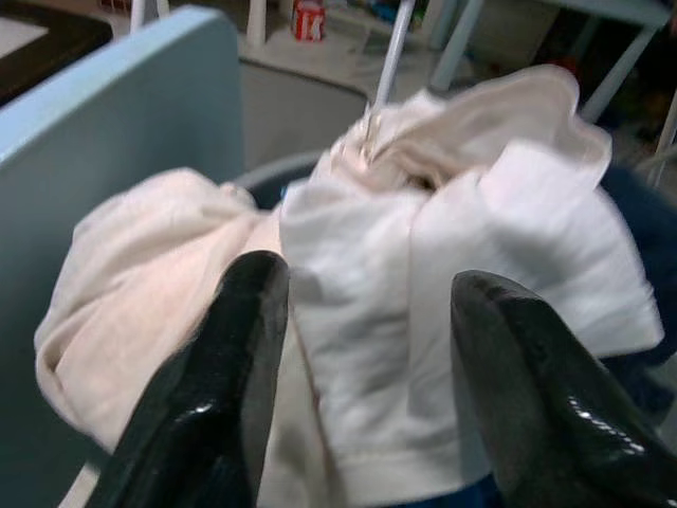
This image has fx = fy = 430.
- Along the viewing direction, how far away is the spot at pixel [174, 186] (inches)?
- 8.9 in.
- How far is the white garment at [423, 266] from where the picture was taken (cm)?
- 11.3 cm.
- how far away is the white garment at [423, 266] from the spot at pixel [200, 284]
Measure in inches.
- 3.7 in.
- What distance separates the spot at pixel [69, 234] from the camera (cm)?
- 23.3 cm.
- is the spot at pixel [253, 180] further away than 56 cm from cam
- No.
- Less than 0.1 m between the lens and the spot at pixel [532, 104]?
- No.
